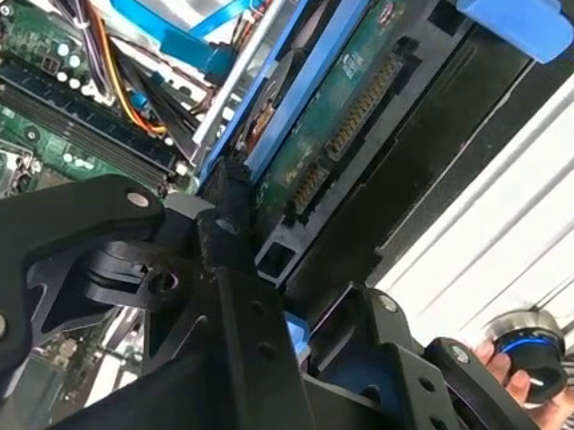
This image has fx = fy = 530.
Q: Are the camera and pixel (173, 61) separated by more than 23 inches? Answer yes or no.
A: No.
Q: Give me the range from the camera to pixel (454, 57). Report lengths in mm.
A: Approx. 110 millimetres.
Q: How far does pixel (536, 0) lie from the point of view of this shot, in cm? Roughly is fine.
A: Approx. 10 centimetres.
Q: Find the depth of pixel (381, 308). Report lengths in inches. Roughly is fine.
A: Approx. 5 inches.
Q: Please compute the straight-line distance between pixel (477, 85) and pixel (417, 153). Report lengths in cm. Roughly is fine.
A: Approx. 2 centimetres.
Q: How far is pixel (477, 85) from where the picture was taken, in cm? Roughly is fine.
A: Approx. 11 centimetres.
